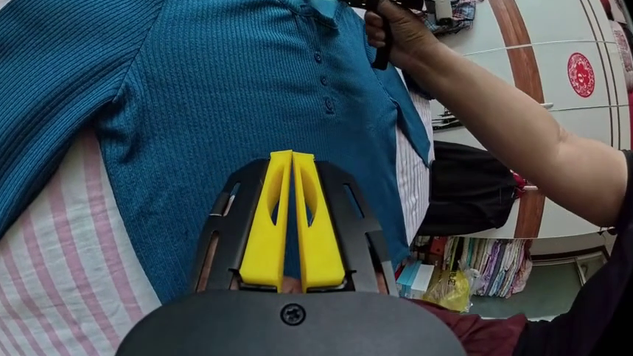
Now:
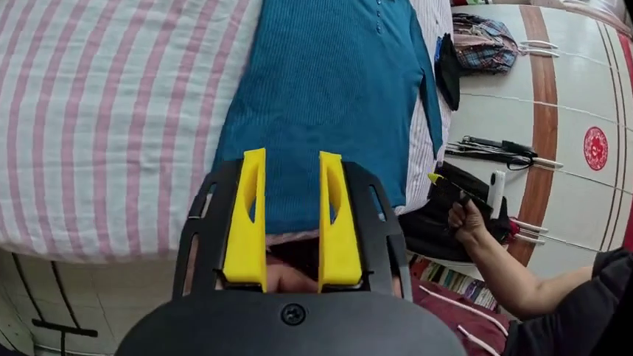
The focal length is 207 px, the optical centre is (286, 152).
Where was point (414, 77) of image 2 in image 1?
[388, 119]
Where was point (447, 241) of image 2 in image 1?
[460, 216]
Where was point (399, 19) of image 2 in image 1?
[350, 56]
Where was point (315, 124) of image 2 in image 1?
hidden
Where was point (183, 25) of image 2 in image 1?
[92, 330]
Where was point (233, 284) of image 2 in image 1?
on the gripper
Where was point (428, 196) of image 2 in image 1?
[429, 200]
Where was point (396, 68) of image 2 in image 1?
[364, 134]
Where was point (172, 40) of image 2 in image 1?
[97, 347]
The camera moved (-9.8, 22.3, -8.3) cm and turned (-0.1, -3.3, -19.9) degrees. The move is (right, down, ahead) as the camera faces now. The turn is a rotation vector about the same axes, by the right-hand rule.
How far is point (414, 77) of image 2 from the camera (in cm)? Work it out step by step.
Match in image 1: (388, 119)
Lens distortion: too large to triangulate
Depth: about 49.5 cm
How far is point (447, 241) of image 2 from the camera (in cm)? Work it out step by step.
Match in image 1: (460, 216)
Lens distortion: too large to triangulate
Depth: about 113.7 cm
